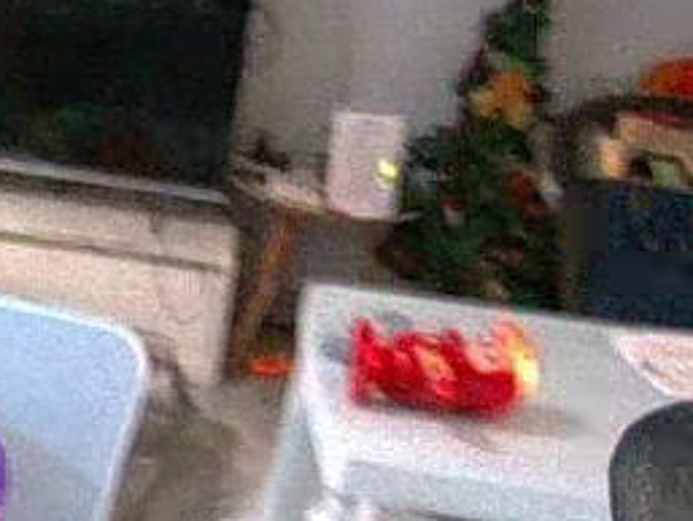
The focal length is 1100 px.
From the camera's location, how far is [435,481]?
3.333ft

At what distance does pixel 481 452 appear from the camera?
106.7 cm

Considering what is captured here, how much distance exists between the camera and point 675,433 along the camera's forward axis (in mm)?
98

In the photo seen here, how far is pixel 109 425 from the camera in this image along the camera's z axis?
76.8 centimetres

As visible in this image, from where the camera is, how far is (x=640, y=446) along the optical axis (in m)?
0.102

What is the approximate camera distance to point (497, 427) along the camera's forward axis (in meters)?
1.127
